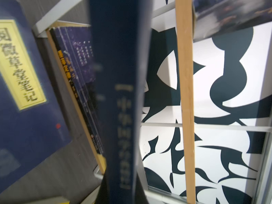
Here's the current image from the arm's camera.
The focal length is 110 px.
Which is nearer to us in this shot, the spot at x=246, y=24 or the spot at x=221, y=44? The spot at x=246, y=24
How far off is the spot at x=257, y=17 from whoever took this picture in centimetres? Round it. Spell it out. Sixteen centimetres
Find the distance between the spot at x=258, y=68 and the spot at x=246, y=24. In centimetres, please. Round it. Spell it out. Twenty-one centimetres
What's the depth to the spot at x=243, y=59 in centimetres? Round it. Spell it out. Thirty-two centimetres
